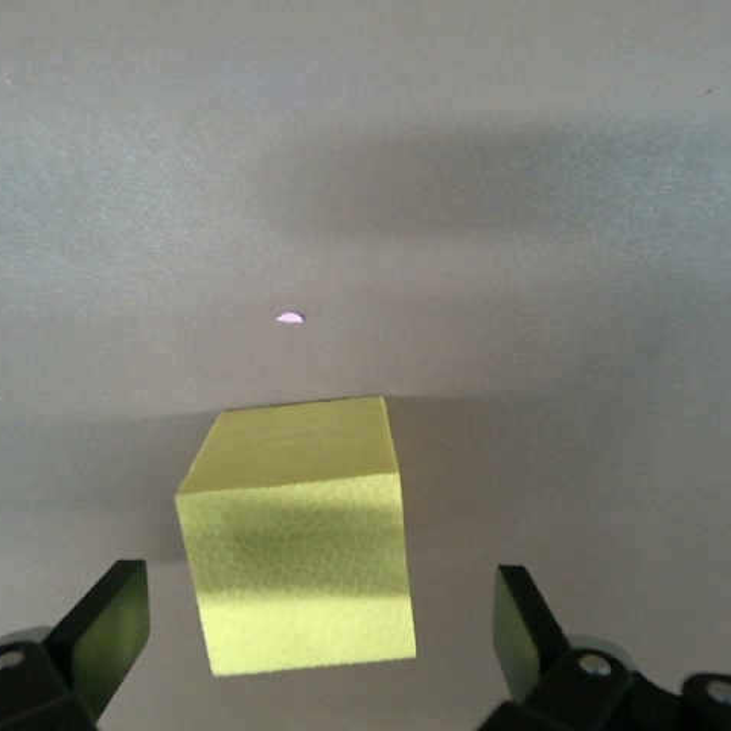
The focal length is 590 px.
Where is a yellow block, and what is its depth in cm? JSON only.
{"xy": [288, 501], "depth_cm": 15.7}
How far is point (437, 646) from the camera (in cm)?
24.9
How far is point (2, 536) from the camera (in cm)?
22.8
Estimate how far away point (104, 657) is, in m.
0.125
